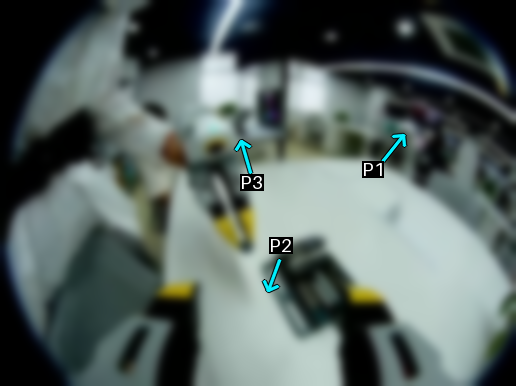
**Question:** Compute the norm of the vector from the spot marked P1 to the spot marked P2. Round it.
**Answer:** Roughly 457 cm.

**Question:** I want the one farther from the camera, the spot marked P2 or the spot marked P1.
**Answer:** Looks like the spot marked P1.

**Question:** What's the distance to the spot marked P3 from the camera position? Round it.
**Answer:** It's roughly 73 cm from the lens.

